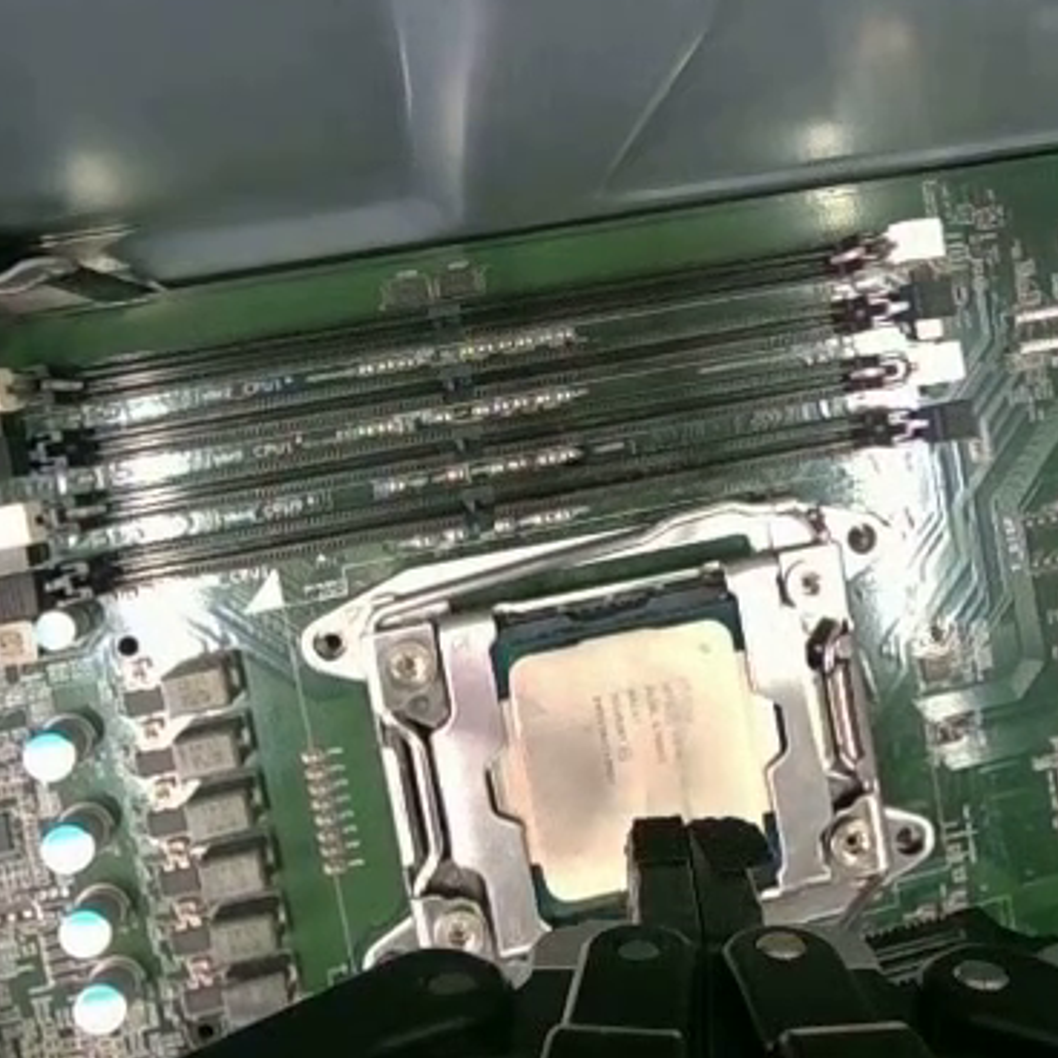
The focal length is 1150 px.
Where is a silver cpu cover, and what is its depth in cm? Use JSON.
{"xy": [711, 694], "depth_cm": 19.3}
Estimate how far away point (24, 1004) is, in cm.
18.5
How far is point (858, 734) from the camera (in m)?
0.20
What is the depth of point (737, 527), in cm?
19.9
